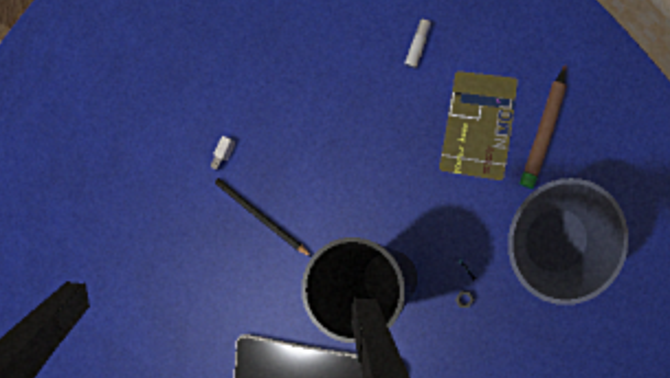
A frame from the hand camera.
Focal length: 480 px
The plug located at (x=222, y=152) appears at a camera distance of 44.9 cm.
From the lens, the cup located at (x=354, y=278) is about 38.1 cm away.
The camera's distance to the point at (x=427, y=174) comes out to 39.1 cm.
